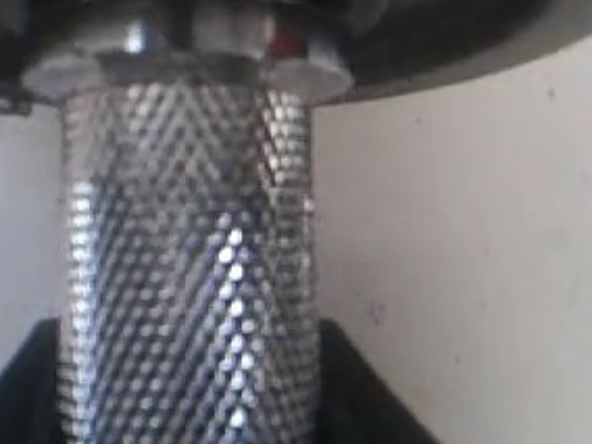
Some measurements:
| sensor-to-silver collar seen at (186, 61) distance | 3.1 in |
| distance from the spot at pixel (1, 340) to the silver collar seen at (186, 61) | 2.5 in |
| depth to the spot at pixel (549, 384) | 5.4 in |
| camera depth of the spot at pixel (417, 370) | 5.4 in |
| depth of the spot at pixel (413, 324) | 5.4 in |
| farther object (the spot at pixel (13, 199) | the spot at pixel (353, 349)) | the spot at pixel (13, 199) |
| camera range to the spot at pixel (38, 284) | 5.2 in |
